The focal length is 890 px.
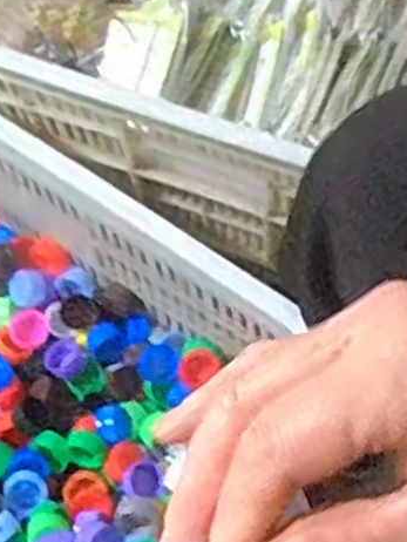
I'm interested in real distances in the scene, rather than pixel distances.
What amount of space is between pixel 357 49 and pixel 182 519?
70.4 cm

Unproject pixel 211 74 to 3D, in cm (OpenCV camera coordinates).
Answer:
(0.9, -19.6, 91.6)

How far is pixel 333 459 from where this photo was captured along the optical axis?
205 millimetres

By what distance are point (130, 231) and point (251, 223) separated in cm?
17.9

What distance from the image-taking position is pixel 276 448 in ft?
0.685

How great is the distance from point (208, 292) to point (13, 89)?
264 mm

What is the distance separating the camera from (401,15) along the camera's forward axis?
87.2 centimetres

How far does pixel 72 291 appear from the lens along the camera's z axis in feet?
2.605

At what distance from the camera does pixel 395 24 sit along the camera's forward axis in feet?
2.837

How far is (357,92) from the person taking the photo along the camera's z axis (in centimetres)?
83.5

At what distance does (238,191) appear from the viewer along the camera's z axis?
30.50 inches

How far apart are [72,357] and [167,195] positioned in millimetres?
173

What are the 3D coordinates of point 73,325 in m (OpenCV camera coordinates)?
(-0.113, 0.049, 0.790)

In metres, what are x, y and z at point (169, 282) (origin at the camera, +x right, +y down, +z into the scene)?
(-0.025, 0.009, 0.688)

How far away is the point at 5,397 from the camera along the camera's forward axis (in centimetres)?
76.1

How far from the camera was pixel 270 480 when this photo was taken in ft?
0.687
